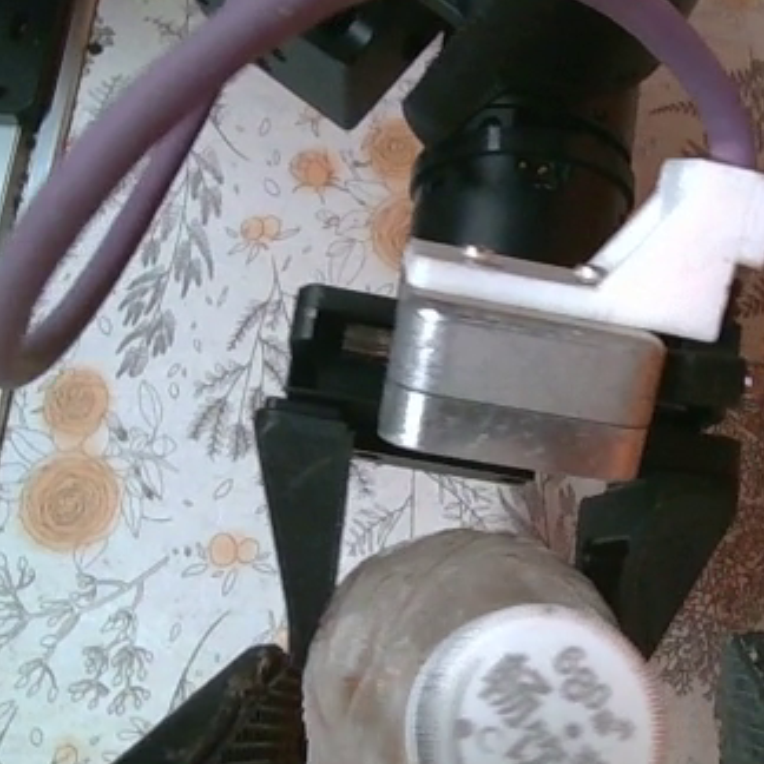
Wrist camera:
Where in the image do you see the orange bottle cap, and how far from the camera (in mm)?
This photo doesn't show any orange bottle cap.
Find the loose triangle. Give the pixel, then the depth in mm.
I don't see a loose triangle.
Can you see the cap? Return a boolean.
True
